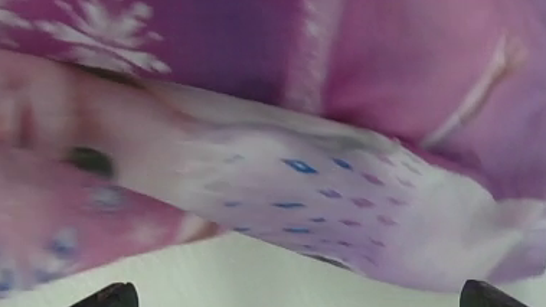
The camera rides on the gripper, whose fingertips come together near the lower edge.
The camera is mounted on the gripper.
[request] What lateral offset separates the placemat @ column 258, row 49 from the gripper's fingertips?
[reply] 1.6 centimeters to the left
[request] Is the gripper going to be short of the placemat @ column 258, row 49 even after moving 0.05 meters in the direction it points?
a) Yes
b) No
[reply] a
